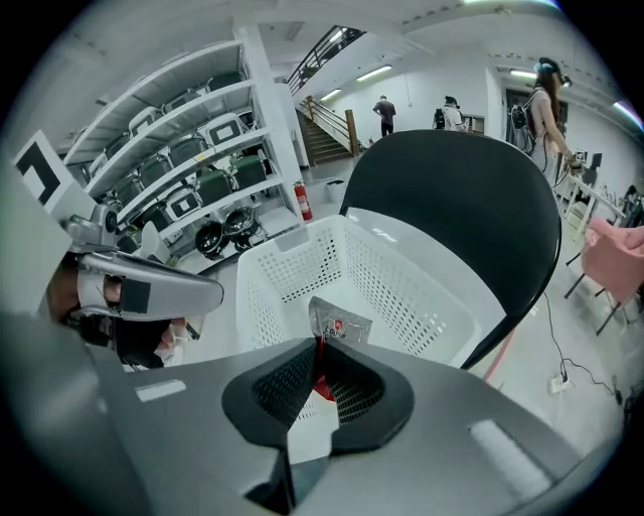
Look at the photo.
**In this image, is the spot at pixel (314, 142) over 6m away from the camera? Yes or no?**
no

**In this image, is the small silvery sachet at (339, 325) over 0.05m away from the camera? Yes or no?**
yes

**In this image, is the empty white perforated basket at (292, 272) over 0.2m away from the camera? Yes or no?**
yes

